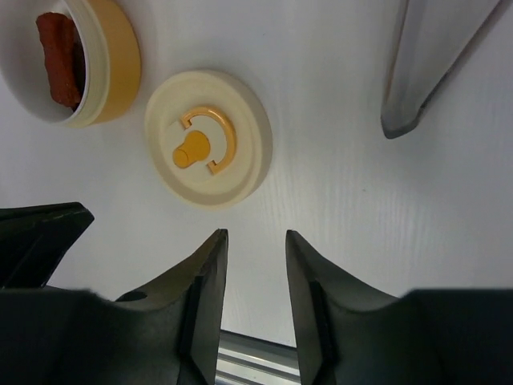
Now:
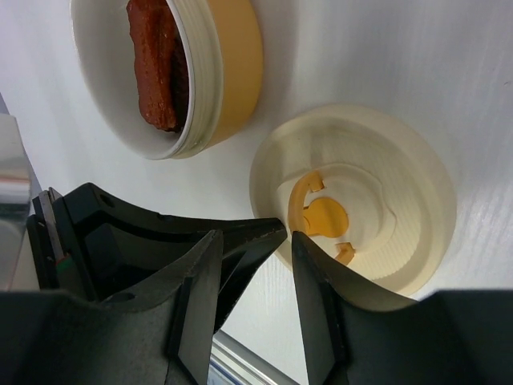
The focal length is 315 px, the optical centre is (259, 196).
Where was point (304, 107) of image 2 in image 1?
[170, 77]
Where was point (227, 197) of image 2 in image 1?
[130, 167]
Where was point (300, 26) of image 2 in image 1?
[157, 26]
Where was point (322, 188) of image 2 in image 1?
[187, 124]
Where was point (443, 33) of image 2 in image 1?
[228, 16]
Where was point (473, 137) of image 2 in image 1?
[258, 69]
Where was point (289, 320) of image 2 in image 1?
hidden
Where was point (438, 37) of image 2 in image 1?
[227, 18]
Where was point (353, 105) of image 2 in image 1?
[197, 68]
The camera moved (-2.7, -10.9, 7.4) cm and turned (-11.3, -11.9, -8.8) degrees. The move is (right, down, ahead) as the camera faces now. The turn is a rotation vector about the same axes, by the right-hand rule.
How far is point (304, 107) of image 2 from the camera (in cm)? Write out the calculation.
In image 1: (170, 77)
Lens distortion: small
Corrected for the turn = (170, 77) rotated by (11.3, 11.9, 8.8) degrees = (257, -4)
Disparity in y = -4 - 107 = -111 px
Pixels from centre = -4 - 196 = -200 px
Depth = (focal length * move down - pixels from centre * move ahead) / disparity = (315 * (-10.9) - (-200) * 7.4) / (-111) = (-3433.5 - (-1480)) / (-111) = -1953.5 / (-111) = 17.6 cm
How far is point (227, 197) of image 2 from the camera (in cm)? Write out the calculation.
In image 1: (130, 167)
Lens distortion: small
Corrected for the turn = (130, 167) rotated by (11.3, 11.9, 8.8) degrees = (208, 92)
Disparity in y = 92 - 197 = -105 px
Pixels from centre = 92 - 196 = -104 px
Depth = (focal length * move down - pixels from centre * move ahead) / disparity = (315 * (-10.9) - (-104) * 7.4) / (-105) = (-3433.5 - (-769.6)) / (-105) = -2663.9 / (-105) = 25.4 cm
